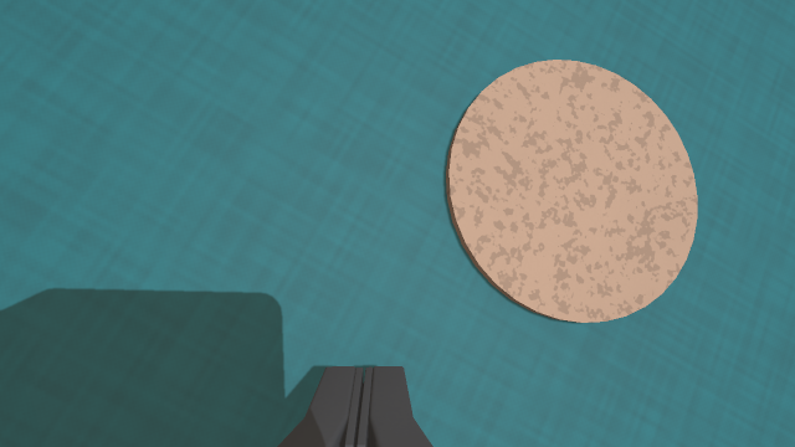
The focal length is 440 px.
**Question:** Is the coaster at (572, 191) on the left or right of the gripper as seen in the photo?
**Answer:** Right!

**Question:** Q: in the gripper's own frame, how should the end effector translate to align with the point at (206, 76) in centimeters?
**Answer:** Slide 5.4 centimetres left and 8.5 centimetres up.

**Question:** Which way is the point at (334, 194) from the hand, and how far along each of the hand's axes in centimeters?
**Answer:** Move the gripper 1.2 centimetres left, 4.7 centimetres up and 3.7 centimetres forward.

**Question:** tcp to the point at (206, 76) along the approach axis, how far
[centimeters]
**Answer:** 4.8 centimetres.

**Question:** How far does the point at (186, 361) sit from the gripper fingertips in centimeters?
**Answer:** approx 5.4 centimetres

